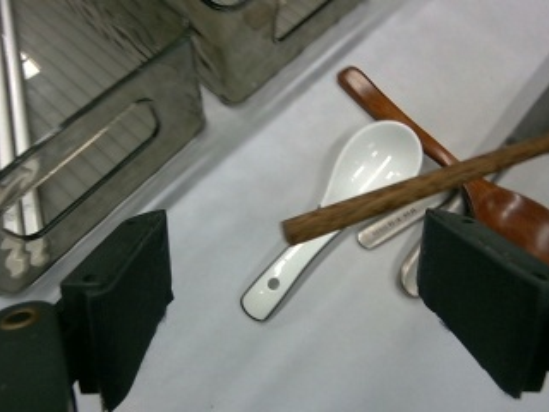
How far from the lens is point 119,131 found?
8.95 inches

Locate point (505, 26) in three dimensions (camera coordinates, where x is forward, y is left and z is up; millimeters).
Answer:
(279, -171, 133)

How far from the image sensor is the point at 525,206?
0.637 ft

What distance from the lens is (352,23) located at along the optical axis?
0.272 meters

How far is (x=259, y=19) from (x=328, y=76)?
3.05 inches

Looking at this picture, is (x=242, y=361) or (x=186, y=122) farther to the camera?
(x=186, y=122)

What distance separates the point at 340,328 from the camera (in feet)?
0.637

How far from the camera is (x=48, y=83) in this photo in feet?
0.781

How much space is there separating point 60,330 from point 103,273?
1.1 centimetres

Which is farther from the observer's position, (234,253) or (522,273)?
(234,253)

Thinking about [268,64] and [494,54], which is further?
[494,54]

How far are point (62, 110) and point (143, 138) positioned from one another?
57mm

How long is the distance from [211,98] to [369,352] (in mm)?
178

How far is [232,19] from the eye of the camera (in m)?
0.175

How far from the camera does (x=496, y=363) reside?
7.5 cm

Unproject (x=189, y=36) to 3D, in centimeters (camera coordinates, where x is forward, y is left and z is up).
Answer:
(16.4, 3.8, 7.5)

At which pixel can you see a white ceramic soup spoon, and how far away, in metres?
[366,167], 0.215 metres

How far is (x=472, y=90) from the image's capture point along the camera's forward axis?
0.256 m
